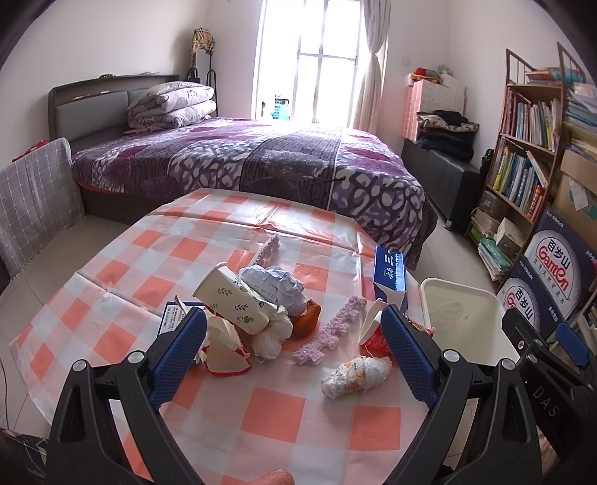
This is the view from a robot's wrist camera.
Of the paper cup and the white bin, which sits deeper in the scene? the white bin
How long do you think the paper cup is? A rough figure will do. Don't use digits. eight centimetres
